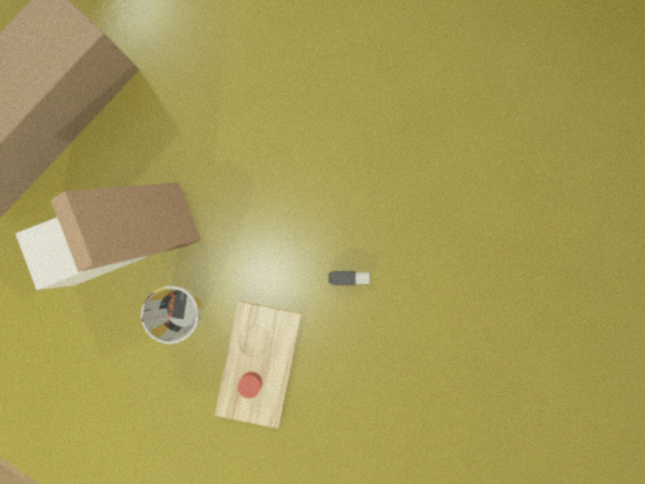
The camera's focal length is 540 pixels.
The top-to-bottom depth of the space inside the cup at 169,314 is 2 inches.
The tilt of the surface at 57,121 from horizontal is 90 deg.
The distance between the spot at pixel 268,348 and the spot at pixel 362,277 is 5 inches.
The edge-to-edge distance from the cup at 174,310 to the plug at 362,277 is 5 inches.
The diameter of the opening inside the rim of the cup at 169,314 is 2 inches.
